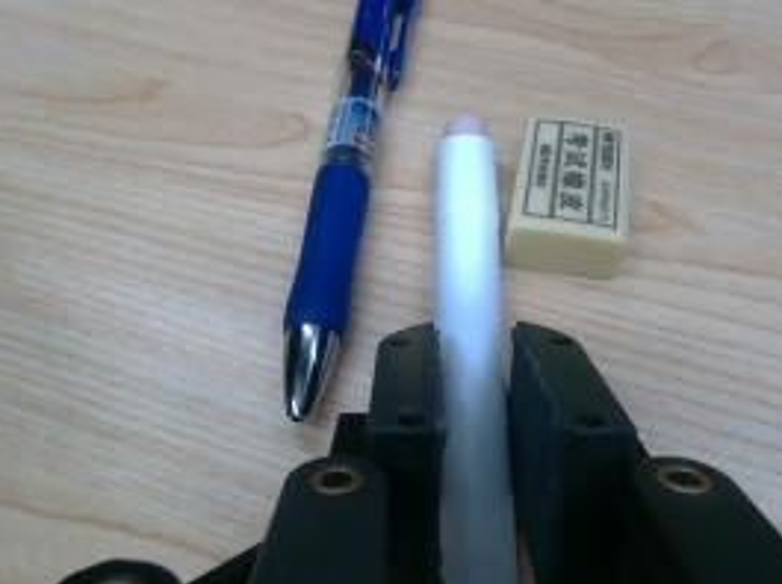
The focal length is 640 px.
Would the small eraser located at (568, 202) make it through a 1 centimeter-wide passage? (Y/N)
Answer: N
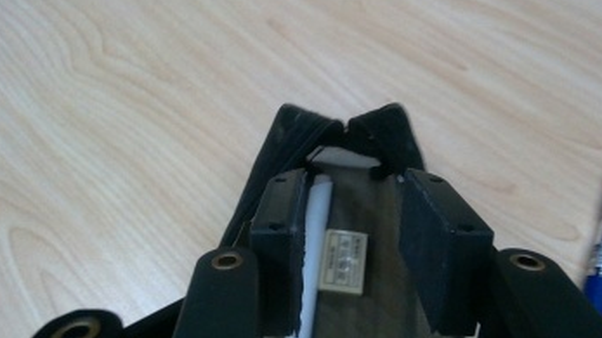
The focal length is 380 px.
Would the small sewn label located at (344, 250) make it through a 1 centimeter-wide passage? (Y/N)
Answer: N
